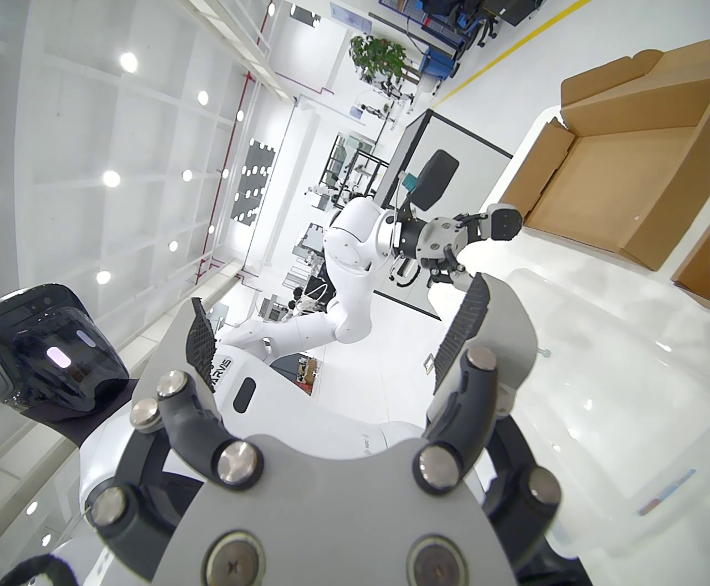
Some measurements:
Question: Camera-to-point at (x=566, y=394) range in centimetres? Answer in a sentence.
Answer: Measured from the camera, the point at (x=566, y=394) is 35.2 cm away.

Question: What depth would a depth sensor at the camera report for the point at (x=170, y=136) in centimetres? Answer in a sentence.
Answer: The point at (x=170, y=136) is at a depth of 378.4 cm.

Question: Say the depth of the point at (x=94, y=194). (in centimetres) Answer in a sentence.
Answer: The point at (x=94, y=194) is at a depth of 306.7 cm.

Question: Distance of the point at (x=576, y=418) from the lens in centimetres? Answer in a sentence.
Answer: From the viewpoint of this photo, the point at (x=576, y=418) is 32.7 cm away.

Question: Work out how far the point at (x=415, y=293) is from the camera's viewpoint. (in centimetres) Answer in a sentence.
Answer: The estimated depth of the point at (x=415, y=293) from the camera is 128.5 cm.

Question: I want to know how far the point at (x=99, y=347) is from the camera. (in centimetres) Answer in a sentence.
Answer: Judging by eye, the point at (x=99, y=347) is 43.2 cm from the camera.

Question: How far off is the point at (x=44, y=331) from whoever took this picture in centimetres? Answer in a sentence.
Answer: The image puts the point at (x=44, y=331) at a depth of 37.6 cm.

